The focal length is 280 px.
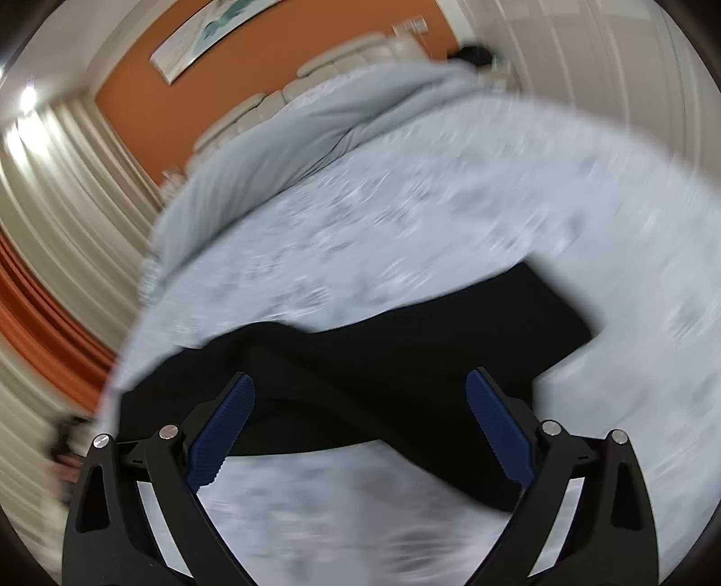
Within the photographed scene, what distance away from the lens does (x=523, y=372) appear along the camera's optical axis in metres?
0.20

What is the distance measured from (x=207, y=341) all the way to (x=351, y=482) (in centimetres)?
40.4

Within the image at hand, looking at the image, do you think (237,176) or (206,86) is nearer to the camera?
(237,176)

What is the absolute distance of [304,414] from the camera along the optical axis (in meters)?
0.27

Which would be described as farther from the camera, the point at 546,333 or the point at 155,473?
the point at 546,333

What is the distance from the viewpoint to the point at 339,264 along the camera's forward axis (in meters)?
0.43

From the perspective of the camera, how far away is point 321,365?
0.30 metres

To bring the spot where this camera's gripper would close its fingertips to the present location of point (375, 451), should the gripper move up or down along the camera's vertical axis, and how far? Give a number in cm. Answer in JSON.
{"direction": "down", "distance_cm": 10.2}

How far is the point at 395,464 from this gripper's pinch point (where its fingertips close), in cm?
12.9

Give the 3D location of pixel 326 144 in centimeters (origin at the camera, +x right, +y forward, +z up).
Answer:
(-10.6, 83.3, 49.8)

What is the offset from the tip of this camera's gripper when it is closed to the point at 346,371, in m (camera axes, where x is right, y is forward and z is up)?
(-0.013, 0.150, -0.045)

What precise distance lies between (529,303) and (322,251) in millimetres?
347

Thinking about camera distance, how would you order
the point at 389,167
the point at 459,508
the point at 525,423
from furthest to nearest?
1. the point at 389,167
2. the point at 459,508
3. the point at 525,423

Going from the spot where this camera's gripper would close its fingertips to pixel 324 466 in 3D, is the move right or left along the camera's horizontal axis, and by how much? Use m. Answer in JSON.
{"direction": "left", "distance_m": 0.032}

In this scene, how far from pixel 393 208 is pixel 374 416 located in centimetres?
34.5

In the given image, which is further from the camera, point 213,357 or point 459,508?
point 213,357

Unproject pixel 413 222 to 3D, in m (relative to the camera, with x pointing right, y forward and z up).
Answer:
(0.084, 0.404, 0.106)

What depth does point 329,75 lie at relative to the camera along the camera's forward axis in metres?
1.28

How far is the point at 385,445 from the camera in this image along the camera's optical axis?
0.699ft

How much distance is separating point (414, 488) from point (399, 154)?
68.6 centimetres

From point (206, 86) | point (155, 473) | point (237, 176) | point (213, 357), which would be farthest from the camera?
point (206, 86)

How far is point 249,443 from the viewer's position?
270mm

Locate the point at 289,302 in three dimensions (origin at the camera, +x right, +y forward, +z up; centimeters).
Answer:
(-10.7, 42.3, -1.4)

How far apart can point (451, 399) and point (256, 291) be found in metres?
0.41

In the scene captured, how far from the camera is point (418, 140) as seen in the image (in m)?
0.65

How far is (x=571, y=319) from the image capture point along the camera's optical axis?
0.20 metres

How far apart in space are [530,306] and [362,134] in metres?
0.85
